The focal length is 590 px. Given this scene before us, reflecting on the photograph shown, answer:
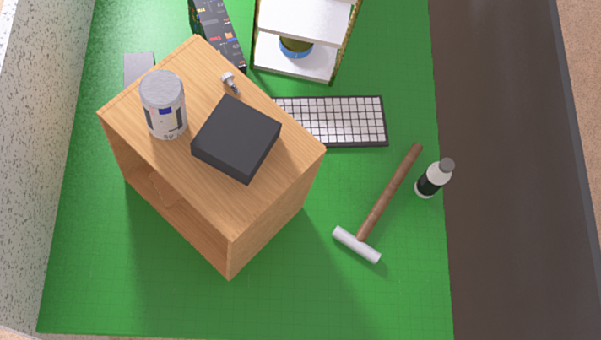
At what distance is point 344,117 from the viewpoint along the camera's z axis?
1.371 m

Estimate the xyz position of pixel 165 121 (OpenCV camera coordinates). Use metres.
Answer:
(-0.208, -0.074, 0.904)

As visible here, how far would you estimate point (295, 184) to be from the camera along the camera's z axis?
3.274 feet

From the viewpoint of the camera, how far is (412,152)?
1.351 metres

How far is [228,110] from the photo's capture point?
0.953 meters

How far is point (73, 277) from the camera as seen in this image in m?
1.179

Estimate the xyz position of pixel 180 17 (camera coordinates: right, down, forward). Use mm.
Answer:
(-293, -372, 1434)

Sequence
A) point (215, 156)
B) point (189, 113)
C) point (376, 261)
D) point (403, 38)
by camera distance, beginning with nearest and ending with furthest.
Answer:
point (215, 156) → point (189, 113) → point (376, 261) → point (403, 38)

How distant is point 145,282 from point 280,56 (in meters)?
0.604

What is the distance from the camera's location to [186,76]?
3.345ft

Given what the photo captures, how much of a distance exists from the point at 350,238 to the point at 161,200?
16.08 inches

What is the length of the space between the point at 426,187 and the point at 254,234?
0.441 m

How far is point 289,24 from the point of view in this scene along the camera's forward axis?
126.5cm

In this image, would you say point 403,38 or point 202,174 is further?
point 403,38

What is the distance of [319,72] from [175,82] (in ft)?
1.931

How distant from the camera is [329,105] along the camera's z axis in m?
1.381

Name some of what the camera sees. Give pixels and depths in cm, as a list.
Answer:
- hammer (377, 210): 128.8 cm
- can (164, 104): 86.1 cm
- keyboard (340, 119): 137.0 cm
- bolt (229, 81): 100.8 cm

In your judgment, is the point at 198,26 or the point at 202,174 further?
the point at 198,26
